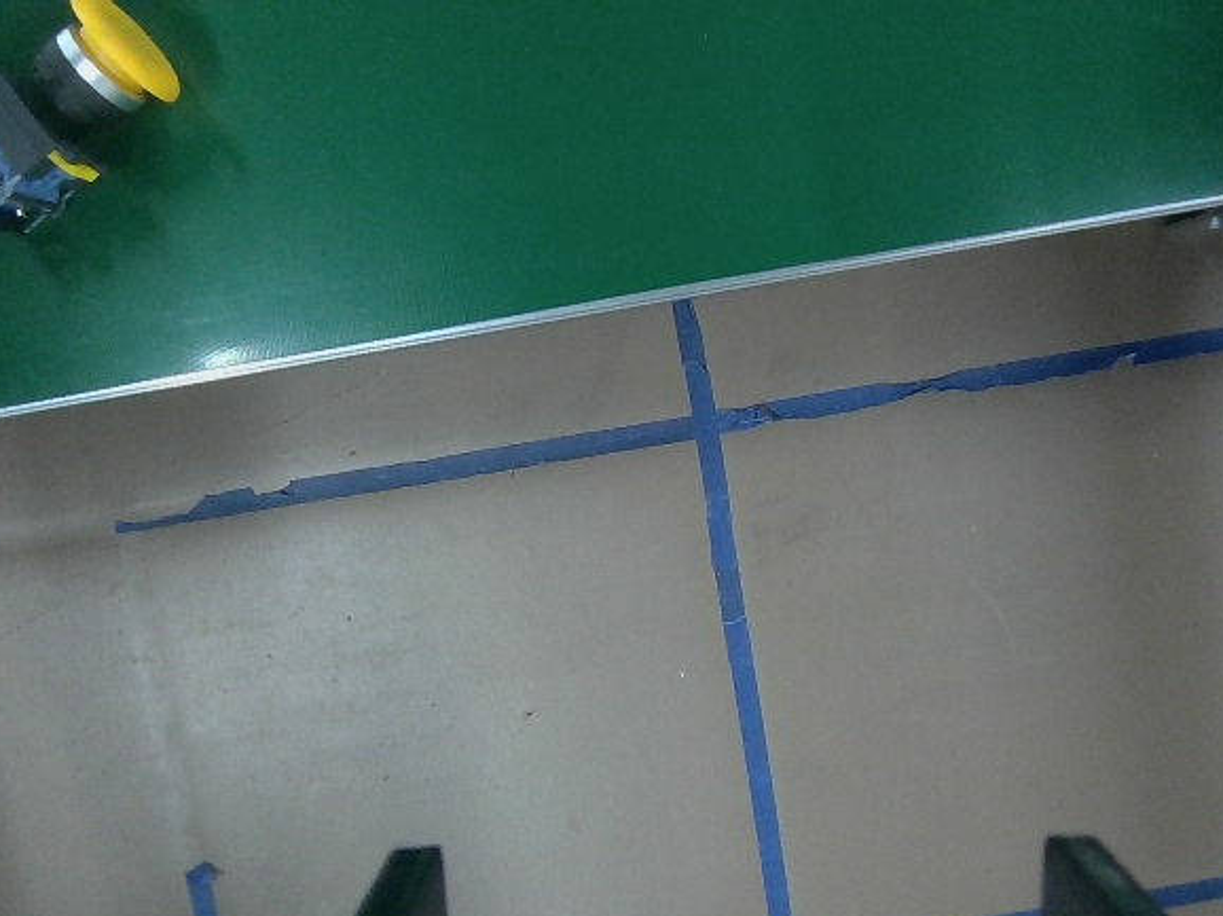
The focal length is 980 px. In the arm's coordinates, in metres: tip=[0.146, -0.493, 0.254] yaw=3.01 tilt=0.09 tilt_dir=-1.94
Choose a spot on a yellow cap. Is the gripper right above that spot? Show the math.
Yellow cap: at (117, 43)
Going straight down, the gripper lands at: (682, 625)
Offset right in the image ≈ -0.177 m
Offset up in the image ≈ 0.205 m
Image right, in the arm's axes = (cos(yaw), sin(yaw)) = (cos(3.01), sin(3.01)) = (-0.991, 0.131)
Image up, in the arm's axes = (-sin(yaw), cos(yaw)) = (-0.131, -0.991)
Move = offset right × image right + offset up × image up = -0.177 × (-0.991, 0.131) + 0.205 × (-0.131, -0.991) = (0.149, -0.226) m
Goal = tip + move = (0.146, -0.493) + (0.149, -0.226) = (0.295, -0.719) m
Length of the move = √(0.149² + (-0.226)²) = 0.271 m
Lined up (within 0.02 m)? 0.271 ≥ 0.02, so no
